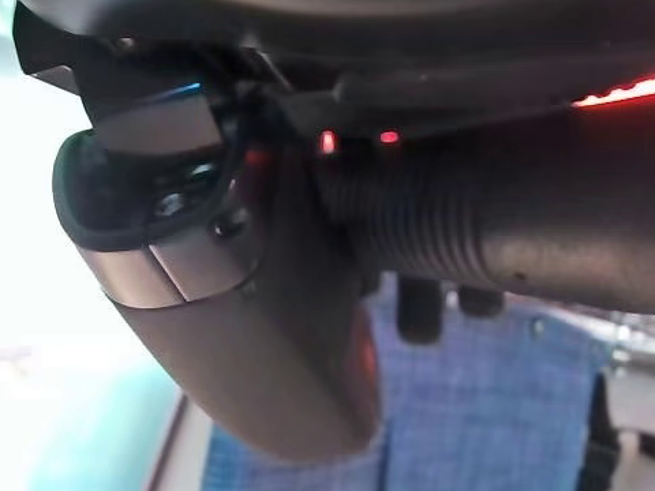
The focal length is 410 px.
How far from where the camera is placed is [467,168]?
0.06m

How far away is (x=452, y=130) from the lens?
6.5 centimetres

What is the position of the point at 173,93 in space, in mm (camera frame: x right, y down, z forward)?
(-20, -20, 57)

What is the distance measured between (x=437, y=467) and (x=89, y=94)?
0.27 metres

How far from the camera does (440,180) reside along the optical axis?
67mm

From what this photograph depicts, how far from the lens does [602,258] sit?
0.180 ft

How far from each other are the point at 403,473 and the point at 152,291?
0.23m

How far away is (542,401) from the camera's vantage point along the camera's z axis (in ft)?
1.03

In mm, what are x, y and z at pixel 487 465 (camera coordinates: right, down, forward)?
(115, 159, 276)

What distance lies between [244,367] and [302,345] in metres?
0.01

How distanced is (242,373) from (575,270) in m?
0.06

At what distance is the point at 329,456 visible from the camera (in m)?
0.09

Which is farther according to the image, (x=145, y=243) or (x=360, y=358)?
(x=360, y=358)

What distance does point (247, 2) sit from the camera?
0.05 metres

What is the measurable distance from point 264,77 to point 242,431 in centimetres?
6.7

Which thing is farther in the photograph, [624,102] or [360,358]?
[360,358]

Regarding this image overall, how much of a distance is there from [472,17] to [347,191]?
0.04 meters

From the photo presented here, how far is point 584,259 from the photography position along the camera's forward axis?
0.06 m

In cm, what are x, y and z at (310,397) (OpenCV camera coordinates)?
(-0.3, 3.1, 8.1)

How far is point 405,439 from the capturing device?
0.24 meters

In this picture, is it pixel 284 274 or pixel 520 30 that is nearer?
pixel 520 30
